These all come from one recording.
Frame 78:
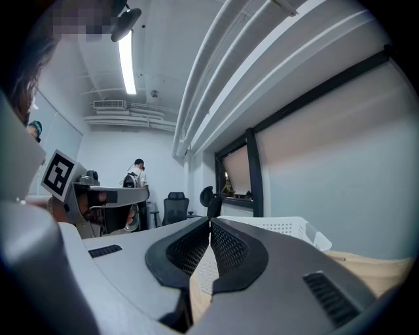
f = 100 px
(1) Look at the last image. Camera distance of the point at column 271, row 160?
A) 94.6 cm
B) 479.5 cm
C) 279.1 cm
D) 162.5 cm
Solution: A
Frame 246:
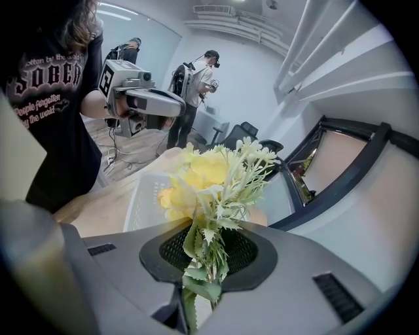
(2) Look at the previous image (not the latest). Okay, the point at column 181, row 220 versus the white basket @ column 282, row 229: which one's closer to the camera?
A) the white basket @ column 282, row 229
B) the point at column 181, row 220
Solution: A
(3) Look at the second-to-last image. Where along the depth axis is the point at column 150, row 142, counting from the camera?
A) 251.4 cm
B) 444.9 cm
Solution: A
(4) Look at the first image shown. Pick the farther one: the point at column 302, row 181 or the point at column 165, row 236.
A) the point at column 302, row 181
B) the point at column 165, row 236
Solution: A
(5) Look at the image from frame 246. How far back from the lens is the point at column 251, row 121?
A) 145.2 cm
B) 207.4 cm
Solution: B
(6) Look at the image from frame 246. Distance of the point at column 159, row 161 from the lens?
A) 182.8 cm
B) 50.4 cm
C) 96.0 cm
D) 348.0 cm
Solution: B
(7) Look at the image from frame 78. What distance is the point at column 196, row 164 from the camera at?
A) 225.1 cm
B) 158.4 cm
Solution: A
